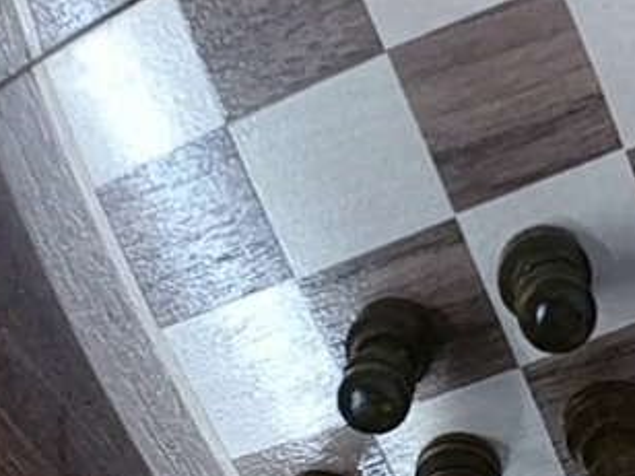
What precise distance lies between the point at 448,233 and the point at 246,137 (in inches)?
1.52

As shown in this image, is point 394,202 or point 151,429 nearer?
point 394,202

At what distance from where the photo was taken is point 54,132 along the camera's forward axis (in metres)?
0.130

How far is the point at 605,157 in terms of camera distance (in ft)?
0.352

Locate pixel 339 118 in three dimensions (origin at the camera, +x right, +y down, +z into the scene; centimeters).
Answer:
(0.3, -2.0, 11.6)

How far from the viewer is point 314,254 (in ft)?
0.403

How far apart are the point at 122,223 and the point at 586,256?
8.4 cm

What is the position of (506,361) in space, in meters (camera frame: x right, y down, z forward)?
(0.033, 0.022, 0.120)

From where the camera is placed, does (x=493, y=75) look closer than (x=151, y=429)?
Yes

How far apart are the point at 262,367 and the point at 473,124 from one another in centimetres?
5.9

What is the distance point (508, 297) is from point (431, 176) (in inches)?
0.94

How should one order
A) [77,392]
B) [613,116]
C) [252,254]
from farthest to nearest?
[77,392] → [252,254] → [613,116]

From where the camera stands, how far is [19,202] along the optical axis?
13.6 cm

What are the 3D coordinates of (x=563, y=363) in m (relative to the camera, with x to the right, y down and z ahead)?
(0.043, 0.023, 0.117)

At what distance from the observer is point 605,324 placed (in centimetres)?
11.4

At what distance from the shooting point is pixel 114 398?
140 millimetres

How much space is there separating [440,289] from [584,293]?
0.110 feet

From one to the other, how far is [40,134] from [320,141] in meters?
0.057

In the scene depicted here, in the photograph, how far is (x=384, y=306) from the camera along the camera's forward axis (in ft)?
0.392

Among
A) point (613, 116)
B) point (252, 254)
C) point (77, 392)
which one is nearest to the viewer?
point (613, 116)

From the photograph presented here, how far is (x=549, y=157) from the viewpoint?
4.31 inches

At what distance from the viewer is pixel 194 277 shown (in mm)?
129
